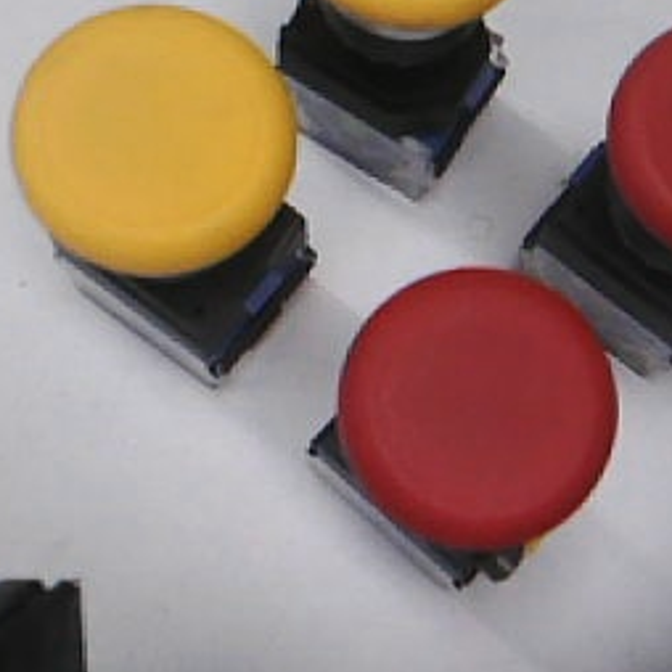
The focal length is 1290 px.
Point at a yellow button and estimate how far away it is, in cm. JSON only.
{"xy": [154, 120], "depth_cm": 17.7}
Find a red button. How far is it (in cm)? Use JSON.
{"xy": [480, 392], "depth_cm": 17.4}
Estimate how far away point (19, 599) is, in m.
0.101
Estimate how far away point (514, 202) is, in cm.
26.2
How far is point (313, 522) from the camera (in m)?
0.242
